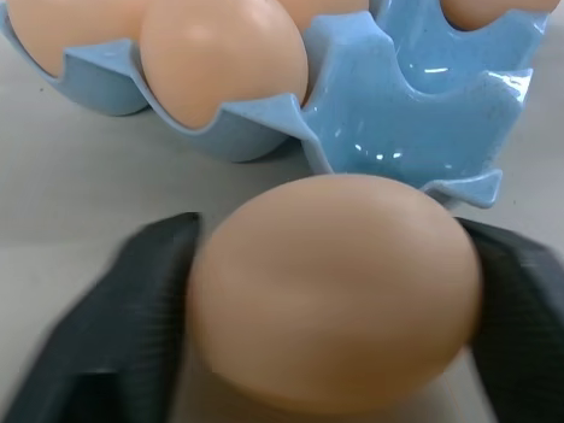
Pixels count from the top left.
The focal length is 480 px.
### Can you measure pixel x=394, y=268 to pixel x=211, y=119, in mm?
~54 millimeters

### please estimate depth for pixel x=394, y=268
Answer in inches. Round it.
~3 inches

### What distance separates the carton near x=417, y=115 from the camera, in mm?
~117 millimeters

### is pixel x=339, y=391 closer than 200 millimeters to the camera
Yes

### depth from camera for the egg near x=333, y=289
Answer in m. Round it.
~0.07 meters

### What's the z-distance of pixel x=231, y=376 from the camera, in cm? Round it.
~7 centimeters

